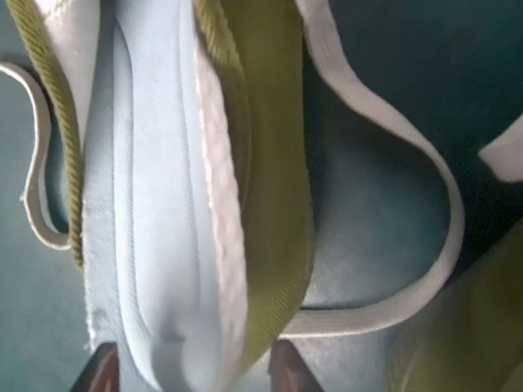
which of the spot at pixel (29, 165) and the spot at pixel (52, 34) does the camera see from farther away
The spot at pixel (29, 165)
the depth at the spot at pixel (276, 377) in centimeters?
9.3 cm
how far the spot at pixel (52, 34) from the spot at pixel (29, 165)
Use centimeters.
11.8 cm
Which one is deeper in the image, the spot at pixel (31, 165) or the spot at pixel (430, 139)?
The spot at pixel (31, 165)
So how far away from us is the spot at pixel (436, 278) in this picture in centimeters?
17.9 cm
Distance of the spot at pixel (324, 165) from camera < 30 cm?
Yes
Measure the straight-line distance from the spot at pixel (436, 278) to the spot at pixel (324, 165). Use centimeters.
5.8 cm
